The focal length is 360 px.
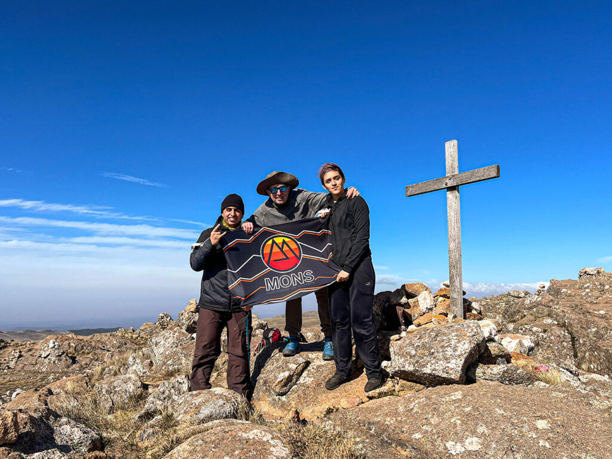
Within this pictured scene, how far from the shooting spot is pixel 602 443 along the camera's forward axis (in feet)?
13.2

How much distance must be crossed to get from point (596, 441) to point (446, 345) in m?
2.06

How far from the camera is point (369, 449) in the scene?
442 cm

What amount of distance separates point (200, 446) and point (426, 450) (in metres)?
2.68

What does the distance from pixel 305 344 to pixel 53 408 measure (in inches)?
213

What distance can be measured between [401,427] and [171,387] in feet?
16.9

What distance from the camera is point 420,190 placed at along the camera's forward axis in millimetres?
9539

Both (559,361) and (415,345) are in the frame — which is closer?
(415,345)

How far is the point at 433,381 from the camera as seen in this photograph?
18.9 feet

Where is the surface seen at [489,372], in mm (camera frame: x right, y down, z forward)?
(2981, 2312, 5816)

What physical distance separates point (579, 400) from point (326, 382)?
3784 millimetres

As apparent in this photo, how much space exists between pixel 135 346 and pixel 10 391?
15.9ft

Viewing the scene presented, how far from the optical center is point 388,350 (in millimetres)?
7465

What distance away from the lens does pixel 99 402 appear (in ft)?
26.2

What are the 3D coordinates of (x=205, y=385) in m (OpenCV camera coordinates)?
(-1.89, 2.94, 6.75)

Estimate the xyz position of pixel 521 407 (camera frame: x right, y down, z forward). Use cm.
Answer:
(281, 233, 468)

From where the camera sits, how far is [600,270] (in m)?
14.0

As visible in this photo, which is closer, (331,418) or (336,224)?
(331,418)

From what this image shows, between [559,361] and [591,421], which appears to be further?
[559,361]

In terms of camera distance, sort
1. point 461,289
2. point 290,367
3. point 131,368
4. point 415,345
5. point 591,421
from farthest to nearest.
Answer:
1. point 131,368
2. point 461,289
3. point 290,367
4. point 415,345
5. point 591,421

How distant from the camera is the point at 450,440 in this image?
439 cm

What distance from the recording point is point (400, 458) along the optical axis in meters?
4.27

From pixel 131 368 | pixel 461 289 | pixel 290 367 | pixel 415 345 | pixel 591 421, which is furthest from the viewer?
pixel 131 368
